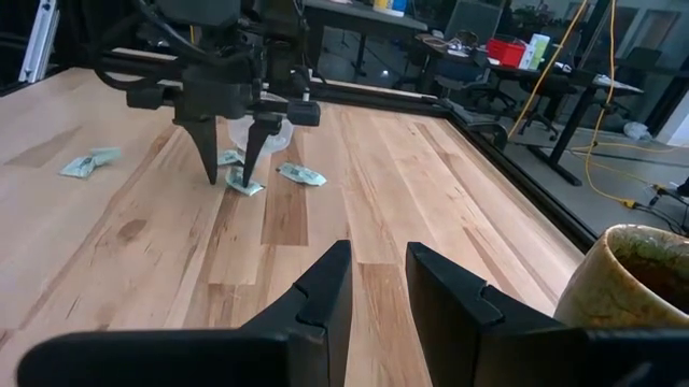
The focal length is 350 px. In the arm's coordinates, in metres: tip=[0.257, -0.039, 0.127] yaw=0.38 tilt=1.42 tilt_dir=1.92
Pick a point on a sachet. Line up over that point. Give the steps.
Sachet: at (244, 186)
Spot straight below the gripper: below the image
Offset right in the image ≈ -0.107 m
Offset up in the image ≈ 0.255 m
Image right, in the arm's axes = (cos(yaw), sin(yaw)) = (cos(0.38), sin(0.38)) = (0.929, 0.371)
Image up, in the arm's axes = (-sin(yaw), cos(yaw)) = (-0.371, 0.929)
Move = offset right × image right + offset up × image up = -0.107 × (0.929, 0.371) + 0.255 × (-0.371, 0.929) = (-0.194, 0.197) m
Goal = tip + move = (0.257, -0.039) + (-0.194, 0.197) = (0.063, 0.158) m
Distance to move = √((-0.194)² + 0.197²) = 0.276 m
Already lined up (within 0.02 m)? 0.276 ≥ 0.02, so no
